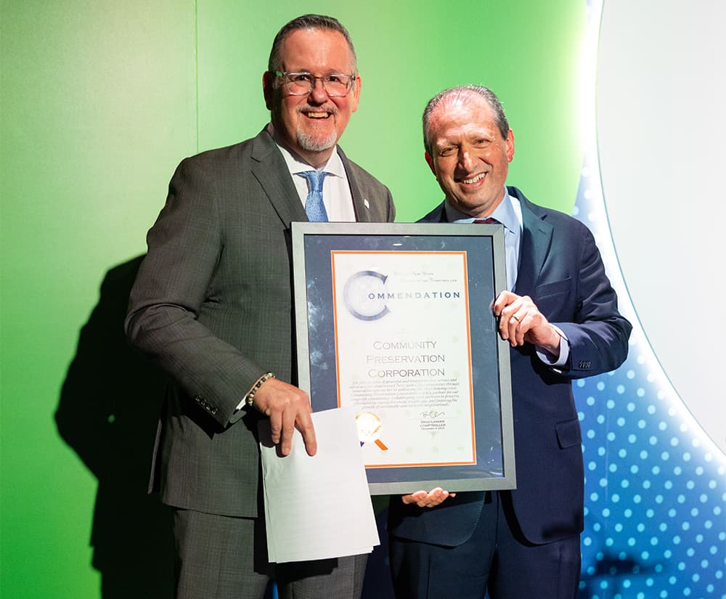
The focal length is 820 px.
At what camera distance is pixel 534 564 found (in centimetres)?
206

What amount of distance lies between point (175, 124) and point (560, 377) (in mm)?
1469

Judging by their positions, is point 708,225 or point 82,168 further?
point 708,225

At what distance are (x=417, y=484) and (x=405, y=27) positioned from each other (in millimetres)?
1675

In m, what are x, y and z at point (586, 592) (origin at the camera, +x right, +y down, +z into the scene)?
(0.85, 1.11, 3.13)

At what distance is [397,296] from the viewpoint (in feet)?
6.40

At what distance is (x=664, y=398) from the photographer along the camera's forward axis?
317 centimetres

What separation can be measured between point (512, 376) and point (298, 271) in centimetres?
64

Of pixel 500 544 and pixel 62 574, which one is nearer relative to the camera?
pixel 500 544

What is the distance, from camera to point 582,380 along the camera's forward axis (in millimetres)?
3115

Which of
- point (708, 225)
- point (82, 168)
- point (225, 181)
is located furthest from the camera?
point (708, 225)

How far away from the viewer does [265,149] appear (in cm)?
208

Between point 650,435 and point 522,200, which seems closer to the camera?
point 522,200

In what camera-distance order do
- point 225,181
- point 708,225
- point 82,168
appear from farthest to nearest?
1. point 708,225
2. point 82,168
3. point 225,181

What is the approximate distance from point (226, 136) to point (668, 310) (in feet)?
5.80

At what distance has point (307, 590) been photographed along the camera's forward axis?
2029 mm

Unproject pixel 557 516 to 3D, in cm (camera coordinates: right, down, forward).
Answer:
(49, 55, 209)

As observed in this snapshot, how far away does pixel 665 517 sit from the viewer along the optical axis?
126 inches

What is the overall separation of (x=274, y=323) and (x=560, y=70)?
5.50 feet

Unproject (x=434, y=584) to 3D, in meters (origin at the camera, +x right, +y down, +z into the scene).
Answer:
(0.18, 0.72, 2.08)

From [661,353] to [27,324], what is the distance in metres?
2.27

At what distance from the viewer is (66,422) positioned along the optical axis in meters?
2.66

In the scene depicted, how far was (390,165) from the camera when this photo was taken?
2879 millimetres
